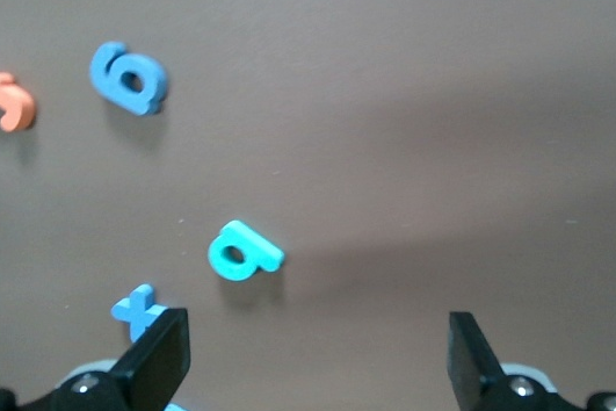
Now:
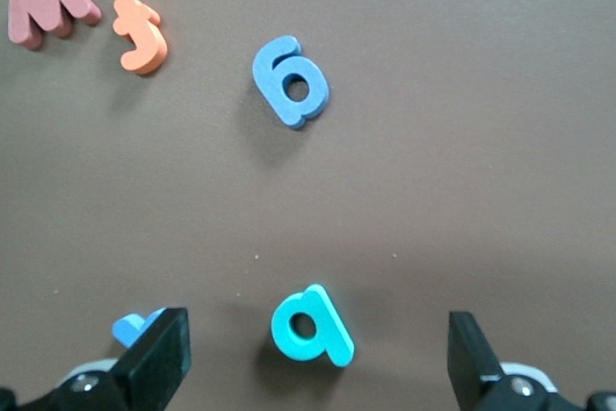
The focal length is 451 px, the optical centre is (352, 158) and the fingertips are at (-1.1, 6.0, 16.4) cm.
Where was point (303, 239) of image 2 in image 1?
[206, 192]
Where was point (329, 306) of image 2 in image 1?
[246, 233]
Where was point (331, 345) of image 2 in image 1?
[260, 260]
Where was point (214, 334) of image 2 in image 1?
[182, 288]
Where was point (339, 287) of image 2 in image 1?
[250, 214]
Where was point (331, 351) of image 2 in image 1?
[262, 264]
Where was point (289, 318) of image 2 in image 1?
[221, 254]
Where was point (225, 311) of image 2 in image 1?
[182, 269]
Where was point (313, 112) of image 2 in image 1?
[157, 94]
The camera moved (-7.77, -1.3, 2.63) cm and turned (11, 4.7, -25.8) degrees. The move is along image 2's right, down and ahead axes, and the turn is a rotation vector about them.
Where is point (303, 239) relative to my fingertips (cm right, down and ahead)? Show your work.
Same point in image 1: (206, 192)
Lens distortion: small
With the camera's turn undone = (206, 192) rotated by (-11, -4.7, 25.8) degrees = (142, 201)
Disparity in x = 142 − 303 = -161 px
Pixels from centre = 142 − 352 = -210 px
Depth = (focal length × move right − pixels from centre × move ahead) / disparity = (451 × (-7.77) − (-210) × 2.63) / (-161) = (-3504.27 − (-552.3)) / (-161) = -2951.97 / (-161) = 18.3 cm
Right of the camera = (x − centre x) × depth / focal length = (303 − 352) × 18.3 / 451 = -2.0 cm
Down from the camera = (y − centre y) × depth / focal length = (239 − 158) × 18.3 / 451 = 3.3 cm
From the fingertips = (right, down, depth) − fingertips = (-2.0, 3.3, 18.3) − (-1.1, 6.0, 16.4) = (-0.9, -2.7, 1.9) cm
Is that point where the fingertips would close? no
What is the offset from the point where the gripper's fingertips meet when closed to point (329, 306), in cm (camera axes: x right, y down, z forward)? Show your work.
Same point in image 1: (246, 233)
Lens distortion: small
With the camera's turn undone = (246, 233) rotated by (-11, -4.7, 25.8) degrees = (158, 259)
Disparity in x = 158 − 329 = -171 px
Pixels from centre = 158 − 352 = -194 px
Depth = (focal length × move right − pixels from centre × move ahead) / disparity = (451 × (-7.77) − (-194) × 2.63) / (-171) = (-3504.27 − (-510.22)) / (-171) = -2994.05 / (-171) = 17.5 cm
Right of the camera = (x − centre x) × depth / focal length = (329 − 352) × 17.5 / 451 = -0.9 cm
Down from the camera = (y − centre y) × depth / focal length = (306 − 158) × 17.5 / 451 = 5.7 cm
From the fingertips = (right, down, depth) − fingertips = (-0.9, 5.7, 17.5) − (-1.1, 6.0, 16.4) = (0.2, -0.3, 1.1) cm
Is that point where the fingertips would close? maybe
